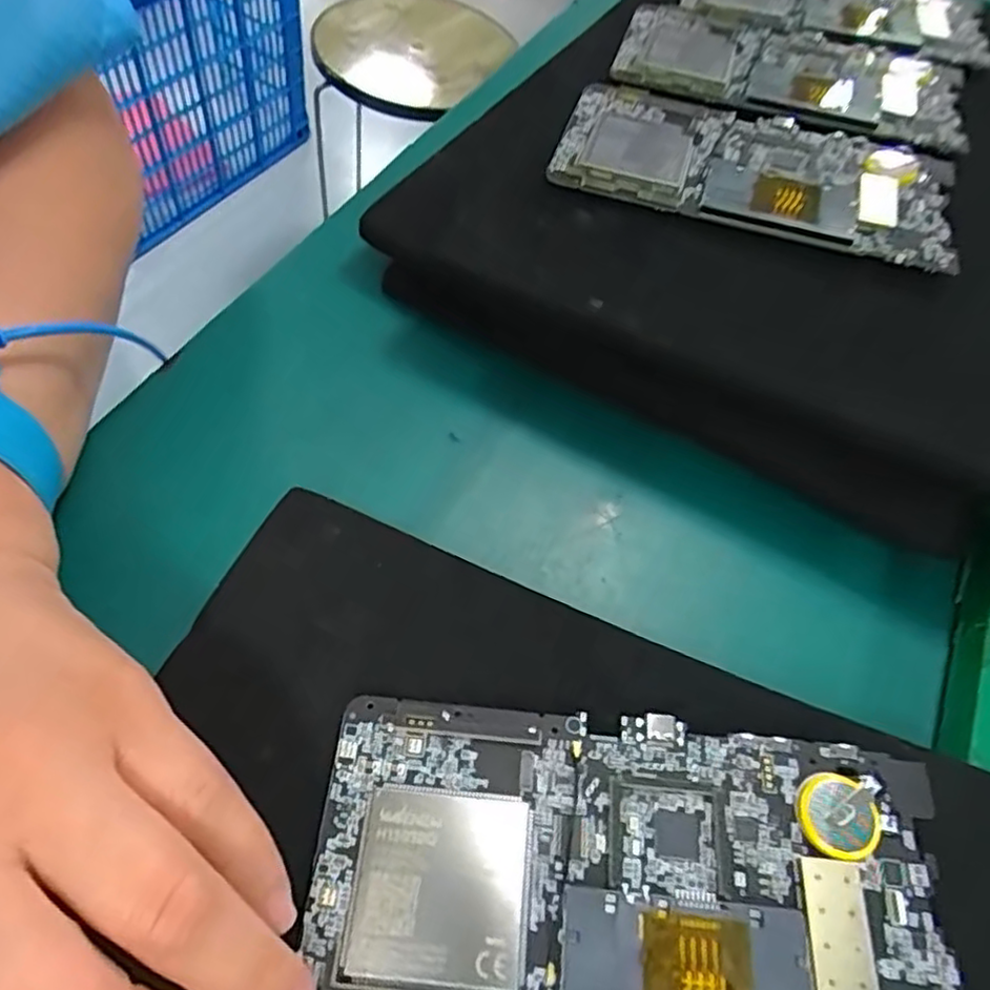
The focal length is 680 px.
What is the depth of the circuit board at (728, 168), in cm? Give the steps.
Edges: (559, 139), (952, 230)
Actual size ~ 16.1 cm
Size in the image = sqrt((952 - 559)**2 + (230 - 139)**2) = 403 px
Depth = focal length * actual size / size in the image = 680 * 16.1 / 403 = 27.2 cm
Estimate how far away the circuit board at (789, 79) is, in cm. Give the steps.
Edges: (623, 39), (961, 111)
Actual size ~ 15.6 cm
Size in the image = sqrt((961 - 623)**2 + (111 - 39)**2) = 346 px
Depth = focal length * actual size / size in the image = 680 * 15.6 / 346 = 30.7 cm
